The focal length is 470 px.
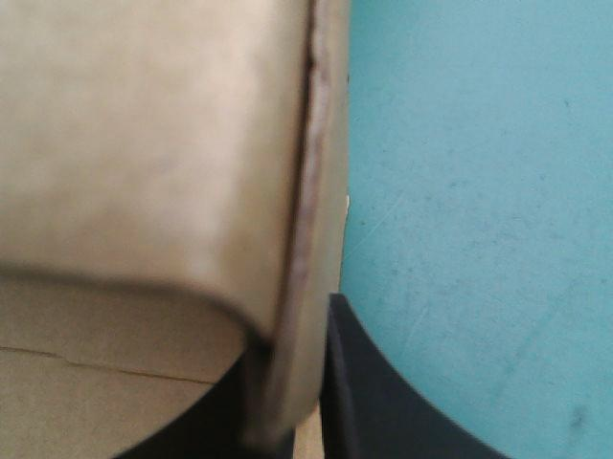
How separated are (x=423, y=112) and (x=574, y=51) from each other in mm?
78

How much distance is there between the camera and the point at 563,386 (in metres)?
0.192

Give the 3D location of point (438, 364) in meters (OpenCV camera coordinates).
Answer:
(0.056, 0.066, 0.199)

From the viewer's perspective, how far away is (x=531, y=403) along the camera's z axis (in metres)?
0.191

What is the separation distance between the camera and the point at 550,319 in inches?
7.84

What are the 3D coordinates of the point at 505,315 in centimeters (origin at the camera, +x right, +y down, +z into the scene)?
(8.5, 4.6, 20.2)

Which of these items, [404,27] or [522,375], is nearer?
[522,375]

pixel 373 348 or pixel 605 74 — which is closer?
pixel 373 348

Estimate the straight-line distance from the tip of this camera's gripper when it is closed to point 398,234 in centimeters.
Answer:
10.5

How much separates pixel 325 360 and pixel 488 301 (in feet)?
0.435

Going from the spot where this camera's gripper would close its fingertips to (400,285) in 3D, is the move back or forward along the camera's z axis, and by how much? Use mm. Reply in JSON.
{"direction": "forward", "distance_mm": 88}

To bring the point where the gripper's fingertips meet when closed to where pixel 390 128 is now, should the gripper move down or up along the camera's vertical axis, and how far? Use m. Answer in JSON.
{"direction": "up", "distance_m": 0.071}

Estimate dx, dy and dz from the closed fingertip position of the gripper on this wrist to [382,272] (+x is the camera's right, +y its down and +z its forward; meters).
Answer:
(0.034, -0.003, 0.091)

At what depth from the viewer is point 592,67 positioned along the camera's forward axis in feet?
0.748

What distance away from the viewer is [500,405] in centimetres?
19.2

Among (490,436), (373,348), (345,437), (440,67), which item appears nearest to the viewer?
(345,437)

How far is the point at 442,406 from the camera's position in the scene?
0.640 ft

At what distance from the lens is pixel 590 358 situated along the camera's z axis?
193mm

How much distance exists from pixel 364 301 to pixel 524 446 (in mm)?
82

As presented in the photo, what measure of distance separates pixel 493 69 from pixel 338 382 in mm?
202

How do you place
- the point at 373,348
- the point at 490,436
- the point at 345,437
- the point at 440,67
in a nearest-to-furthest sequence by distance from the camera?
the point at 345,437 < the point at 373,348 < the point at 490,436 < the point at 440,67

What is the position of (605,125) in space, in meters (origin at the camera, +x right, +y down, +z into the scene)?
(0.138, -0.038, 0.219)

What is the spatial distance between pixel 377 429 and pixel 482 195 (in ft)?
0.560

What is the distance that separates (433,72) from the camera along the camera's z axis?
23.8 centimetres

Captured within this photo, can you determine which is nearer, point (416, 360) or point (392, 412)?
point (392, 412)

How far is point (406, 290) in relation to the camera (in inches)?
8.25

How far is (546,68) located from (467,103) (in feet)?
0.136
